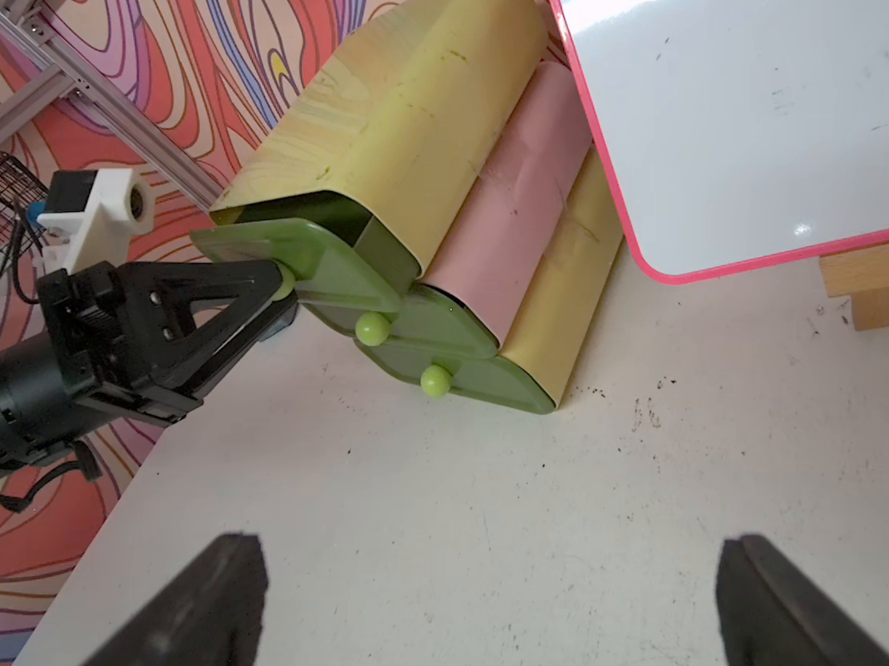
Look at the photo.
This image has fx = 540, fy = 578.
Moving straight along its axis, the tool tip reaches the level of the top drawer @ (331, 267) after 0.20 metres.
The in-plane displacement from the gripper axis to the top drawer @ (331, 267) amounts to 0.09 metres to the left and 0.05 metres down.
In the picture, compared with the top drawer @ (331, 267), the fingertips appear lower.
